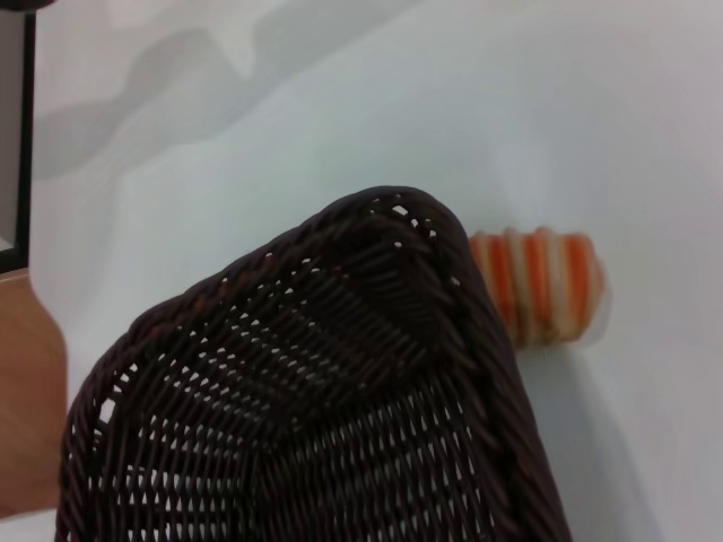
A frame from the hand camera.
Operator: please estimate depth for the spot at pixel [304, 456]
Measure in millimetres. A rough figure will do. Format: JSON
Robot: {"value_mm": 345}
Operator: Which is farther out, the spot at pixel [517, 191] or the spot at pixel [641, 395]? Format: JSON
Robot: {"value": "spot at pixel [517, 191]"}
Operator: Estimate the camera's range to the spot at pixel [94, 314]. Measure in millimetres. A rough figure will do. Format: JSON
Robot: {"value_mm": 393}
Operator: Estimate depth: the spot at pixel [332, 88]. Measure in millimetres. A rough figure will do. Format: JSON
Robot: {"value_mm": 437}
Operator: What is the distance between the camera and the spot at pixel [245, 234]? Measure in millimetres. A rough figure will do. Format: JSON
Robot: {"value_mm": 400}
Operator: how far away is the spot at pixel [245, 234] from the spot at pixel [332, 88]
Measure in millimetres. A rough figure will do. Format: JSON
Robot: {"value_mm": 113}
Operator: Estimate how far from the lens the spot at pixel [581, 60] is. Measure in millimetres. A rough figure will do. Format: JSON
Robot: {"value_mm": 417}
